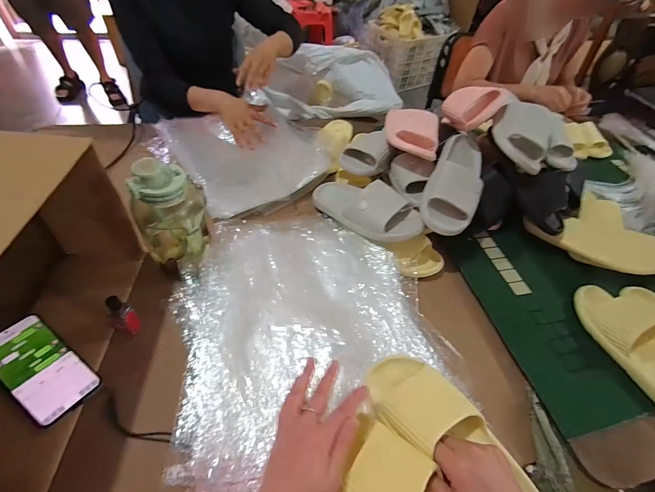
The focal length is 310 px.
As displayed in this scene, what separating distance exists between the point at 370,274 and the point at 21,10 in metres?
2.594

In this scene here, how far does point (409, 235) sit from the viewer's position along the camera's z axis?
23.32 inches

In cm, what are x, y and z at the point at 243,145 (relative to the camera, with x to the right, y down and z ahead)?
(-22.6, -27.1, 84.3)

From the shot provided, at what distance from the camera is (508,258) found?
2.265ft

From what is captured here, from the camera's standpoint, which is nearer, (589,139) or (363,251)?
(363,251)

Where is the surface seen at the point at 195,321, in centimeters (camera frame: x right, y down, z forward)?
(-20.0, 11.4, 47.8)

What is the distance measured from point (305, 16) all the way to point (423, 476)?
2902 millimetres

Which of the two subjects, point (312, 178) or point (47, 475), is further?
point (312, 178)

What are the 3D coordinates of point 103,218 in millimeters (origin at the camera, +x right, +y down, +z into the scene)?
(-358, -43, 502)

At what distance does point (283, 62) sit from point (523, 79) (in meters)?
0.874

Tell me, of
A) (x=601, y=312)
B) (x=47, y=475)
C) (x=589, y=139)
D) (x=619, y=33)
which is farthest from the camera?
(x=619, y=33)

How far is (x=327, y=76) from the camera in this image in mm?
1079

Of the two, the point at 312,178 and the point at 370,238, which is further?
the point at 312,178

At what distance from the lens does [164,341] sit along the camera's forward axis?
20.17 inches

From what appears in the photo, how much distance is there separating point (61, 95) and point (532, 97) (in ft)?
8.829

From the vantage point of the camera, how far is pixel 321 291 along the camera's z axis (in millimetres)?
552

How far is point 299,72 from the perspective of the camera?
3.565ft

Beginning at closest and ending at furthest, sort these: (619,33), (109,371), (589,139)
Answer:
1. (109,371)
2. (589,139)
3. (619,33)

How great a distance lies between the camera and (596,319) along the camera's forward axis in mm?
585

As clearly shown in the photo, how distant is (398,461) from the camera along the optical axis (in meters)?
0.344

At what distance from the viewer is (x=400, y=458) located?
0.346 m

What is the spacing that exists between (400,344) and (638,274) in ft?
1.769

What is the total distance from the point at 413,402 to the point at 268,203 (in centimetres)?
48.3
